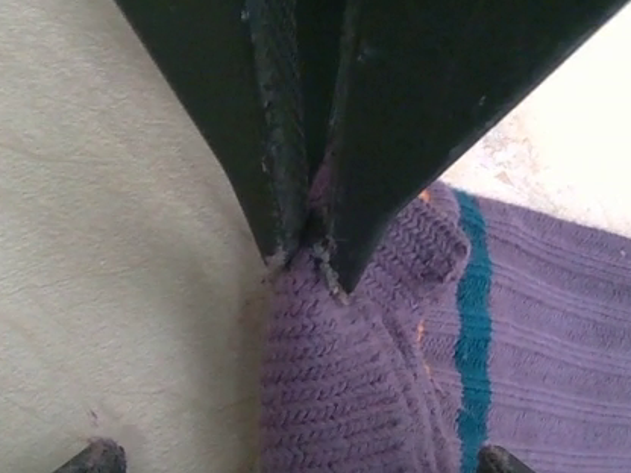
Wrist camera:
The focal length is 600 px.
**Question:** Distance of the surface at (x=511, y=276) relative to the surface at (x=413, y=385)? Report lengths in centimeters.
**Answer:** I'd say 6 cm.

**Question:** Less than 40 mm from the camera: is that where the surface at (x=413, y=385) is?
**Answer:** Nope.

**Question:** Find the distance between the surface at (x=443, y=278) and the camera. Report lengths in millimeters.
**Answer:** 111 mm from the camera.

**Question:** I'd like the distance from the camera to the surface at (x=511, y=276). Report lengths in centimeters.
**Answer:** Somewhere near 15 cm.

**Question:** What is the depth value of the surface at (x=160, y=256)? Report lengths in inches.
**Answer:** Maybe 4 in.

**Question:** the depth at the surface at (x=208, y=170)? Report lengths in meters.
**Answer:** About 0.12 m.

